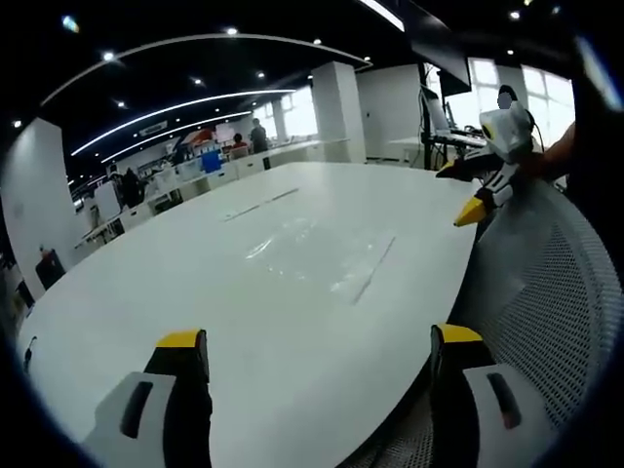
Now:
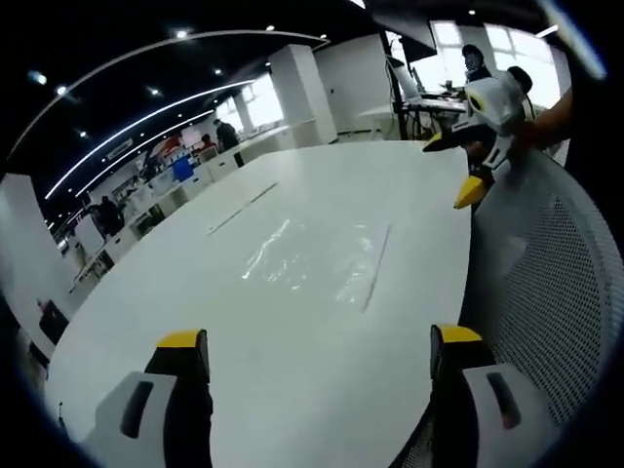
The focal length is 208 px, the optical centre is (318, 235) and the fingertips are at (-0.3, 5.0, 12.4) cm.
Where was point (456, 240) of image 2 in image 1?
[455, 255]
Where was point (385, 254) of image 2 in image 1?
[385, 260]
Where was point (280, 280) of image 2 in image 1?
[283, 271]
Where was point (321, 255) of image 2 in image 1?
[326, 254]
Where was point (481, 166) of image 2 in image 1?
[484, 189]
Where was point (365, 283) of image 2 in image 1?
[361, 281]
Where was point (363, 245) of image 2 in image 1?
[367, 249]
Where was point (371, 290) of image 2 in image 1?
[365, 286]
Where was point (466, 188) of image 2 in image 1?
[467, 208]
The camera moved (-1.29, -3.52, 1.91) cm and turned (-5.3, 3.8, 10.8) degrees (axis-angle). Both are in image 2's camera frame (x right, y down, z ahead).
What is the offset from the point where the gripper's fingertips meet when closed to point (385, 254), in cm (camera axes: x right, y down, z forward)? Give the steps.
Match in image 1: (385, 260)
Lens distortion: small
Without the rotation = (385, 260) rotated by (5.3, -3.8, -10.8) degrees = (372, 229)
Shift in y = 229 − 254 = -25 px
Pixels from centre = 229 − 235 = -6 px
Depth = (focal length × move down − pixels from centre × move ahead) ÷ shift = (208 × (-3.52) − (-6) × 1.91) ÷ (-25) = (-732.16 − (-11.46)) ÷ (-25) = -720.7 ÷ (-25) = 28.8 cm
Right of the camera ≈ 9.6 cm
Down from the camera ≈ 2.9 cm
Offset = (right, down, depth) − fingertips = (9.6, 2.9, 28.8) − (-0.3, 5.0, 12.4) = (9.9, -2.1, 16.4) cm
Between the fingers? no
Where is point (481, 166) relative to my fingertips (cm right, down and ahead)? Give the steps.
Match in image 1: (484, 189)
Lens distortion: too large to triangulate
Estimated depth ≈ 19.3 cm
Right of the camera ≈ 20.7 cm
Down from the camera ≈ -8.8 cm
Offset = (right, down, depth) − fingertips = (20.7, -8.8, 19.3) − (-0.3, 5.0, 12.4) = (21.0, -13.8, 6.9) cm
Between the fingers? no
